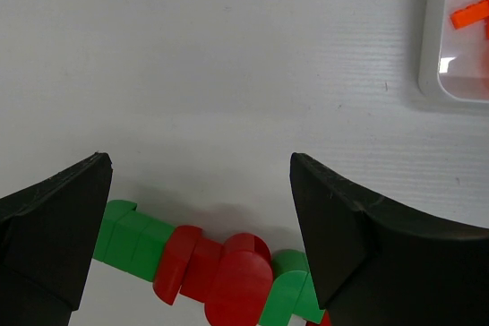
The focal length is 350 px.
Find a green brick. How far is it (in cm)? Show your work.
Location: (153, 238)
Endpoints: (138, 277), (161, 221)
Apparent size = sqrt((161 - 138)^2 + (277 - 221)^2) = 61 px
Real size: about 4.2 cm
Depth = focal length * real size / apparent size = 350 * 4.2 / 61 = 24.1 cm
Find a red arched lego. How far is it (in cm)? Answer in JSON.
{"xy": [177, 252], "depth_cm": 23.6}
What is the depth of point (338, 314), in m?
0.094
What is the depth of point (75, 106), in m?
0.312
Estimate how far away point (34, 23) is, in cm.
32.2
